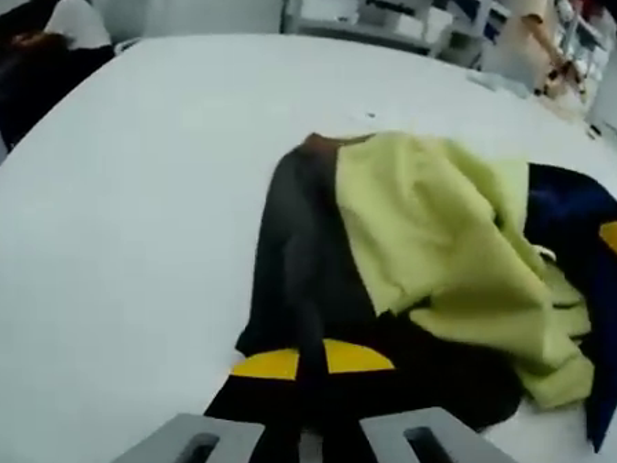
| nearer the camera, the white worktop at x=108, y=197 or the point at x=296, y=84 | The white worktop at x=108, y=197 |
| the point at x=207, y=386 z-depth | 12.4 cm |
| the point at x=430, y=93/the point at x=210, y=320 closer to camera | The point at x=210, y=320 |
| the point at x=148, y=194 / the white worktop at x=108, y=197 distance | 3.7 cm |
